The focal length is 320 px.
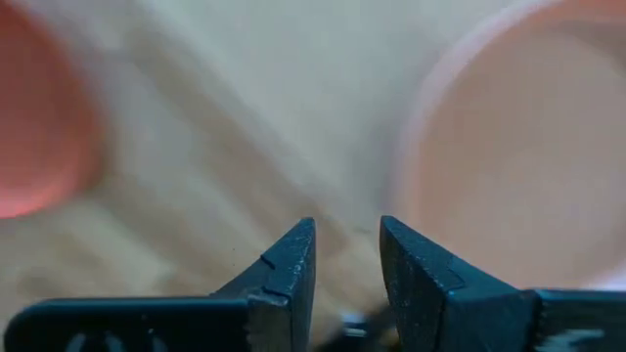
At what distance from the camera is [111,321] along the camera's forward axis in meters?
0.034

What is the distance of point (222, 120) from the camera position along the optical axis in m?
0.315

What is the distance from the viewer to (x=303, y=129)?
31.9 cm

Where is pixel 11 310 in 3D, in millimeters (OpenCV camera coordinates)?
(-349, 153, 357)

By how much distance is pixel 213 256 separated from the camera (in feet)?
1.147

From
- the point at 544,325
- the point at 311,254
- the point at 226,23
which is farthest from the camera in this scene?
the point at 226,23

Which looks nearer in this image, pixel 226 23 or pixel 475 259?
pixel 226 23

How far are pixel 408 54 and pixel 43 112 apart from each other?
354mm

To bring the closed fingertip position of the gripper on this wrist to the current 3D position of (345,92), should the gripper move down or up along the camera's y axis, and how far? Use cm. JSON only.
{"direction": "up", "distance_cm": 10.0}

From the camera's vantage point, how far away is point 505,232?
13.70 inches

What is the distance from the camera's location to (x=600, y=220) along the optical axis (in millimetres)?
343

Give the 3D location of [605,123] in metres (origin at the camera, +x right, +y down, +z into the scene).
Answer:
(0.293, -0.053, 0.322)

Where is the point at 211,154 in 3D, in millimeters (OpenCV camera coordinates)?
(-109, -22, 322)

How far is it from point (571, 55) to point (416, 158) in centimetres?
17.7

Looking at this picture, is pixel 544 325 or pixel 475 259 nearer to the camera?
pixel 544 325

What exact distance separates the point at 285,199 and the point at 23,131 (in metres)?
0.261

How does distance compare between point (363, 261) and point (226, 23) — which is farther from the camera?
point (363, 261)

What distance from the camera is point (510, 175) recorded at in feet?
1.102

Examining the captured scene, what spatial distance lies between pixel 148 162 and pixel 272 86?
14.9 cm

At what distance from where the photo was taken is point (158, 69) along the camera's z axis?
0.987ft

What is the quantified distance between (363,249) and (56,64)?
0.351 m

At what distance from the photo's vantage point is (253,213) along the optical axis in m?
0.339

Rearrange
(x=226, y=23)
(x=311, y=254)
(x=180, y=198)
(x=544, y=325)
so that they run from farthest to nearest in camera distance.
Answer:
(x=180, y=198) → (x=226, y=23) → (x=311, y=254) → (x=544, y=325)

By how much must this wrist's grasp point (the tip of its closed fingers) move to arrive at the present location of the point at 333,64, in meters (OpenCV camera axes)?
(0.003, -0.126, 0.195)

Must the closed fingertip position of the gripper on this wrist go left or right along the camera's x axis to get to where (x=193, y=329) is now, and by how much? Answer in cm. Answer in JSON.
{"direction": "left", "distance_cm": 2.5}

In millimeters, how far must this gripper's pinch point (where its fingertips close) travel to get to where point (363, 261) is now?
263

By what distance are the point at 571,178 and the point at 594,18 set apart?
156mm
